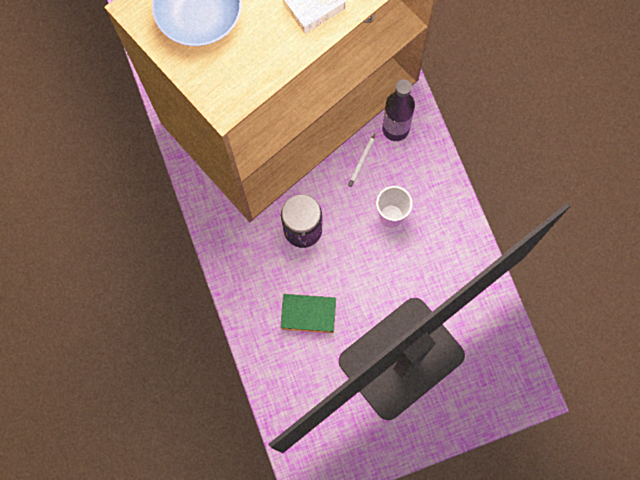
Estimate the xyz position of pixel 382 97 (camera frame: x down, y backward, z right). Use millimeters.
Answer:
(-309, -2091, 136)

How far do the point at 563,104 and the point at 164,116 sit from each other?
149.5 centimetres

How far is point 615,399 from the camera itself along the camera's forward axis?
276.5 cm

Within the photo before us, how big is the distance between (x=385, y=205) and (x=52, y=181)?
1.323 metres

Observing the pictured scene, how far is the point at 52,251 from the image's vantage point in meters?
2.886

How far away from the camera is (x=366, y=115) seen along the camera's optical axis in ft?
6.829

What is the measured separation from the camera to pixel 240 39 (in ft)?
5.107

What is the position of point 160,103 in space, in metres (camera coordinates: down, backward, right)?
(-0.263, -1.855, -0.307)

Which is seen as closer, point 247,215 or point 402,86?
point 402,86

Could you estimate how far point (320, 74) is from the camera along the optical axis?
5.981 feet

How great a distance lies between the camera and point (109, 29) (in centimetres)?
305.7

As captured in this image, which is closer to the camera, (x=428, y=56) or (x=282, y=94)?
(x=282, y=94)

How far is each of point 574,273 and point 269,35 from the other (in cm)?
160.0

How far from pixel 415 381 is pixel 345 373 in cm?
14.2

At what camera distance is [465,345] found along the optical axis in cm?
197.0

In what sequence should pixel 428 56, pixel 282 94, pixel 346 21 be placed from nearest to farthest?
pixel 346 21 → pixel 282 94 → pixel 428 56

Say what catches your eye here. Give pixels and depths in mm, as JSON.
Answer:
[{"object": "cup", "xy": [393, 206], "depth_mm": 2038}, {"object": "bottle", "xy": [398, 112], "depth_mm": 1928}]

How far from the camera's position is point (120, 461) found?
273.8 cm
